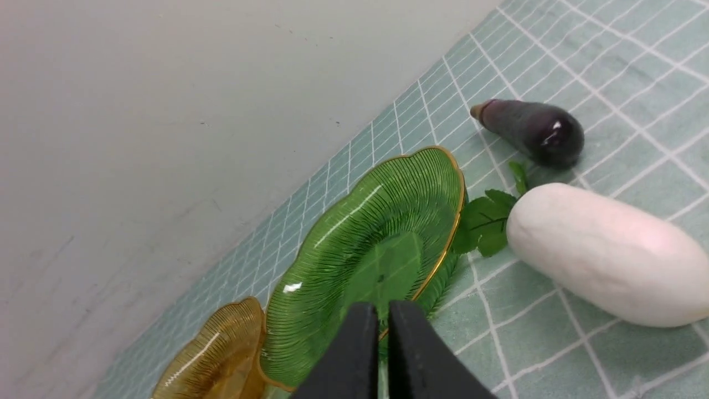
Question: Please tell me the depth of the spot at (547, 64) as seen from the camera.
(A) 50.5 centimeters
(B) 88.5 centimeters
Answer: A

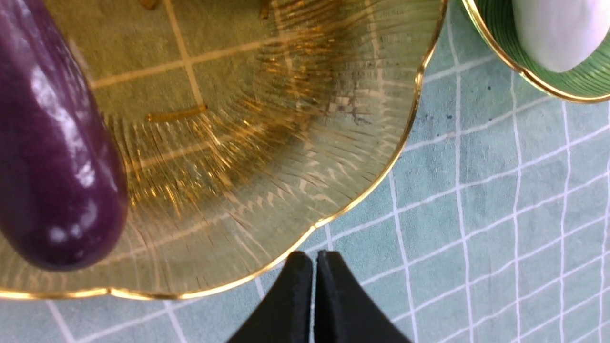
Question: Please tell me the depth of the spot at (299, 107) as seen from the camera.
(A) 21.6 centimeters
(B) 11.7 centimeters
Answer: A

